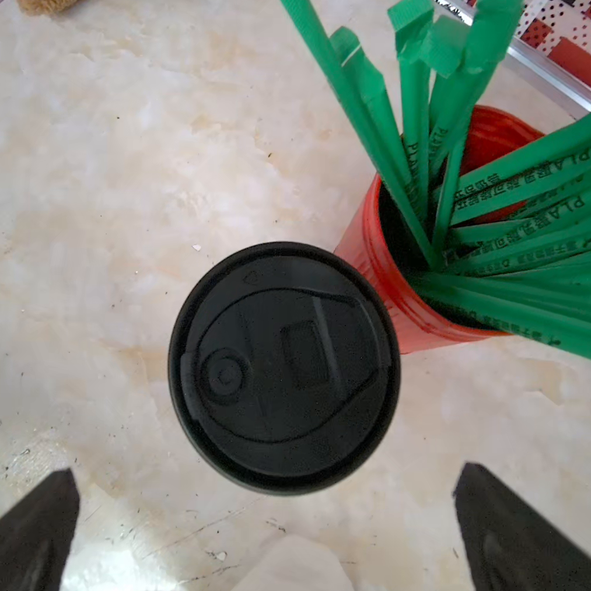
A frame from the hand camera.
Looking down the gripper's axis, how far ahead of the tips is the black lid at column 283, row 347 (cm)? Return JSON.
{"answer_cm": 5.2}
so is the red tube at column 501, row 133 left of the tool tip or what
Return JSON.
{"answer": false}
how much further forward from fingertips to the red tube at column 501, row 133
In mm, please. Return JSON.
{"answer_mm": 150}
